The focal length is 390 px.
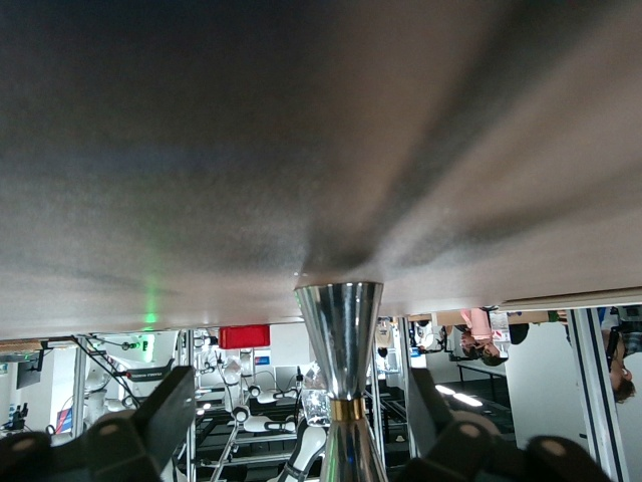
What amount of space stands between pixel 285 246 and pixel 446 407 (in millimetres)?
72

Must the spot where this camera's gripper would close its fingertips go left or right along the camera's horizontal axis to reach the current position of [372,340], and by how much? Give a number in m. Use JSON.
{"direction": "right", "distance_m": 0.032}

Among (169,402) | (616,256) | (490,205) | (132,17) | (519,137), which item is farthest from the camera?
(616,256)

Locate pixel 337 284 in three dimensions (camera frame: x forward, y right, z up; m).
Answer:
(0.165, 0.006, -0.017)

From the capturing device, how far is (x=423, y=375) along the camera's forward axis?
142 mm

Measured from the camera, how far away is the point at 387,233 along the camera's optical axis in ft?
0.302

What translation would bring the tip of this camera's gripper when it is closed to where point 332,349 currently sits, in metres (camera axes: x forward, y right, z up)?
(0.003, 0.014, 0.017)

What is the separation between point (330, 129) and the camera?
42mm

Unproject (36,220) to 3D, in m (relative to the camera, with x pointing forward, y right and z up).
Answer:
(0.066, -0.049, 0.004)

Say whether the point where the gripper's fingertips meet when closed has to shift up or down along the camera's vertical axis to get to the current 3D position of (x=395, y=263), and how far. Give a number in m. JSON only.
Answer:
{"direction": "up", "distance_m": 0.056}

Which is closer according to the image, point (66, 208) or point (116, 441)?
point (66, 208)

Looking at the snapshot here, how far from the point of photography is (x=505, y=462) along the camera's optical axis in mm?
100

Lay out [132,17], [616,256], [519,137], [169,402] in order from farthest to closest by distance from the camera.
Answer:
1. [616,256]
2. [169,402]
3. [519,137]
4. [132,17]

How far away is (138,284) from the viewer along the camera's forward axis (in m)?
0.155

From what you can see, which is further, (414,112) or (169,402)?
(169,402)

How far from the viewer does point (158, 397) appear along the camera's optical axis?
126mm

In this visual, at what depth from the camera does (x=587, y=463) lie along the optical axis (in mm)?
92

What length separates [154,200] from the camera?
2.36 inches

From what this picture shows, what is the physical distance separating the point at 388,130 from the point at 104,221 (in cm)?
5.4

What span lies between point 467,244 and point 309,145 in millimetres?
84

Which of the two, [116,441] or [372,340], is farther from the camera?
[372,340]

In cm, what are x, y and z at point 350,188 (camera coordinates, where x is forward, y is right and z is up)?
(6.0, 0.4, 0.9)

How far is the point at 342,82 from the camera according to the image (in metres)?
0.034

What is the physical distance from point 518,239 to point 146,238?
100mm

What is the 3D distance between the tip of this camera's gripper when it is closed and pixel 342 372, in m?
0.020

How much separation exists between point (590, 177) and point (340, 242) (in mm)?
54

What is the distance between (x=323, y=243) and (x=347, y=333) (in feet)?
0.254
